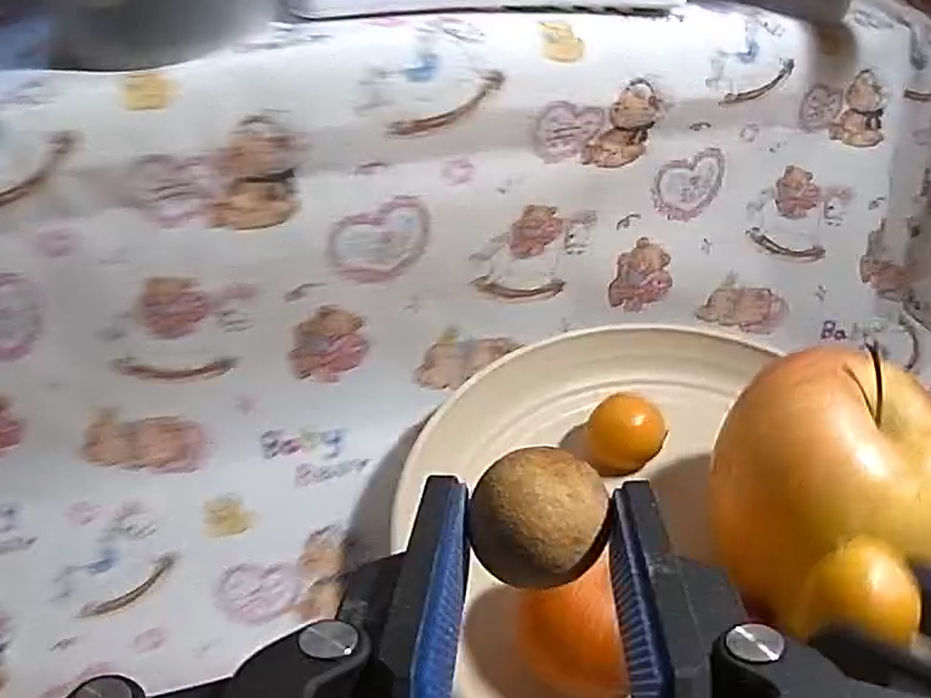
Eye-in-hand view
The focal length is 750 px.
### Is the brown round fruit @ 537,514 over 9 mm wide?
yes

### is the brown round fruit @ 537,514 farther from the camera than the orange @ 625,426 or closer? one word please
closer

